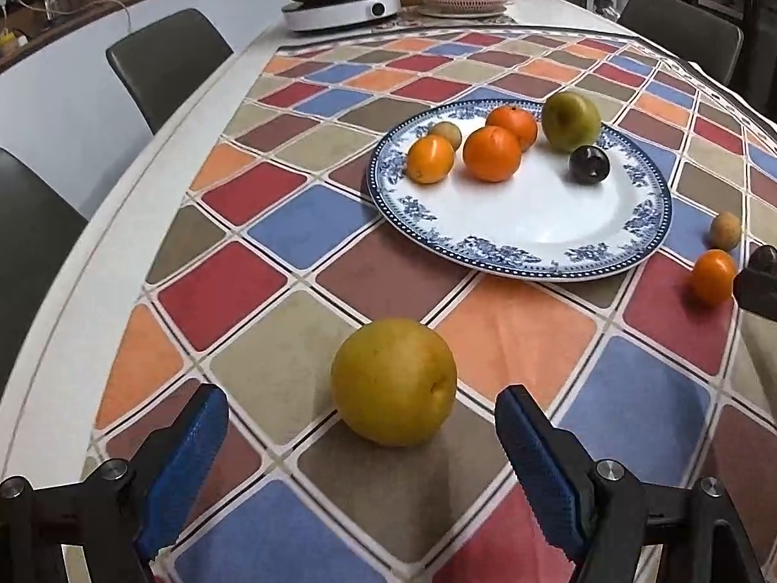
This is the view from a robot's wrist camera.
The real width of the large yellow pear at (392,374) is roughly 46 millimeters.
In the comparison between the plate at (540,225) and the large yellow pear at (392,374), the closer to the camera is the large yellow pear.
